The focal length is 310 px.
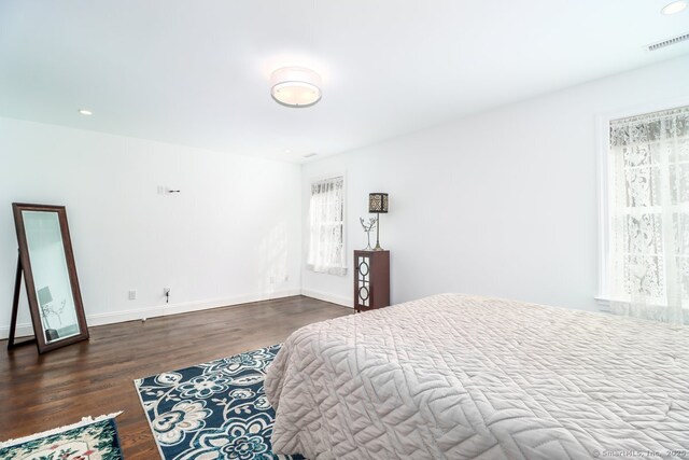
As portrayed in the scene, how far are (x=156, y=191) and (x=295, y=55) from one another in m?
3.24

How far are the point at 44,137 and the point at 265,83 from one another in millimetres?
3060

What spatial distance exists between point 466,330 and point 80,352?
3640mm

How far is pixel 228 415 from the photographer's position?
6.51ft

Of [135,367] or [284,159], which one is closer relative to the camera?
[135,367]

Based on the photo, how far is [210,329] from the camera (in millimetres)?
3812

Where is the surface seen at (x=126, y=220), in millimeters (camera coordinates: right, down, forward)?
(-2963, -132, 4219)

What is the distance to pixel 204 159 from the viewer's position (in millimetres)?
4844

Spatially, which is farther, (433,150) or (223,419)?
(433,150)

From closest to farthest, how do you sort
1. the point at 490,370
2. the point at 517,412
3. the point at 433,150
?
the point at 517,412 < the point at 490,370 < the point at 433,150

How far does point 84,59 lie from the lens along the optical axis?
235 centimetres

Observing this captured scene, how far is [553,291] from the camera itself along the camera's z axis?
2.88 metres

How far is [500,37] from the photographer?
209 cm

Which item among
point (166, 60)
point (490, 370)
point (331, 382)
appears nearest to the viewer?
point (490, 370)

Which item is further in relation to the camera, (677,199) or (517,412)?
(677,199)

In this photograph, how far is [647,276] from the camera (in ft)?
7.82

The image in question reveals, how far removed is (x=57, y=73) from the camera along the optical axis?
8.38 feet

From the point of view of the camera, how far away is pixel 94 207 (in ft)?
13.1

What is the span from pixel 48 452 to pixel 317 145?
13.4 ft

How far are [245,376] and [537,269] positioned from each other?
2.82 m

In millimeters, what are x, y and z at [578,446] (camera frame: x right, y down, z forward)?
(570, 526, 755)

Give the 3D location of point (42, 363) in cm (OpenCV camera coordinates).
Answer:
(-273, 121, 281)

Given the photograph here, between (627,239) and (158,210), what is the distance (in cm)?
533
